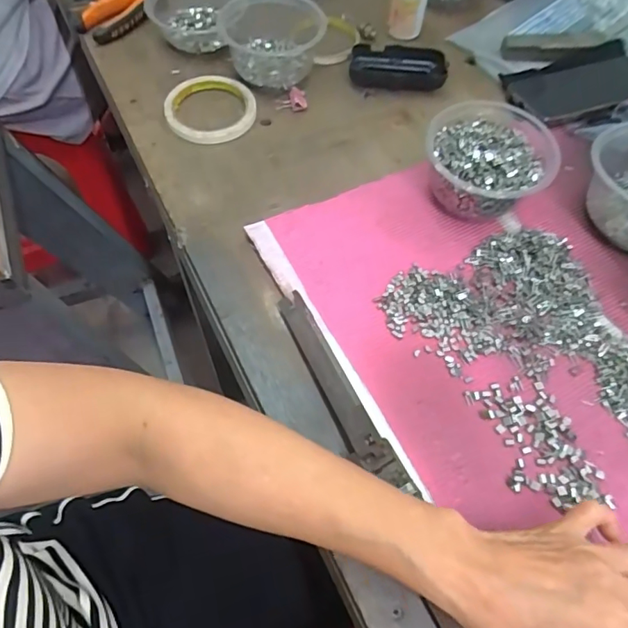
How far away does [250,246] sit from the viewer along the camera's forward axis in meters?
0.472

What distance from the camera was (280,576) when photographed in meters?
0.539

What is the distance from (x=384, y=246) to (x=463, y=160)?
0.331 feet

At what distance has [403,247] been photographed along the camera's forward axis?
1.515 feet

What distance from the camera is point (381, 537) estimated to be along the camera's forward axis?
11.21 inches

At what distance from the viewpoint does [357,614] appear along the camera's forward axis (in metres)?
0.337

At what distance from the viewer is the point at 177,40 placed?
0.594 m

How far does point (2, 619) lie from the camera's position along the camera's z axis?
0.230 meters

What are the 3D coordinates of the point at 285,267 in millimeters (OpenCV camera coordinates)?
(-25, -41, 445)

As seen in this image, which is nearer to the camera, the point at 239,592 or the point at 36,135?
the point at 239,592

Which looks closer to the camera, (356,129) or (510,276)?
(510,276)

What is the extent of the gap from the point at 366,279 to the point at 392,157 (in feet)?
0.504

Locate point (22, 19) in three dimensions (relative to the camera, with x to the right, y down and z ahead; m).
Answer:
(-0.466, -0.470, 0.811)

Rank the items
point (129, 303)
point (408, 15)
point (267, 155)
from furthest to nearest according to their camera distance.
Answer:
point (129, 303) → point (408, 15) → point (267, 155)

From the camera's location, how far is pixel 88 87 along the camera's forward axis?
0.990 metres

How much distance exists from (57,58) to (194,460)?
2.641 ft

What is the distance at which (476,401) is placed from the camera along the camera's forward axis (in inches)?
15.56

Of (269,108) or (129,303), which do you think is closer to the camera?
(269,108)

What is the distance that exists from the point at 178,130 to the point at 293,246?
7.73 inches

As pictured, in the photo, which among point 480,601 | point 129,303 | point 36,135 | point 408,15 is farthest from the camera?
point 129,303

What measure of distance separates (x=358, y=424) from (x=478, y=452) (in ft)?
0.305

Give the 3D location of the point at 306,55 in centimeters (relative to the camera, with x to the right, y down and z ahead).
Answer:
(-0.9, -29.2, 57.4)

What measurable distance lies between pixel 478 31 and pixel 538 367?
1.564 feet
